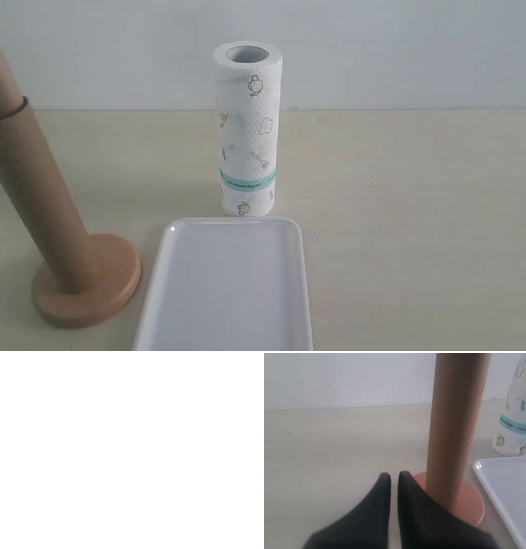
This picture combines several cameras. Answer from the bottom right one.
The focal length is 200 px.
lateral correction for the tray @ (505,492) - right by 18.9 centimetres
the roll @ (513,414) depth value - 39.0 centimetres
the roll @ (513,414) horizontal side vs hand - right
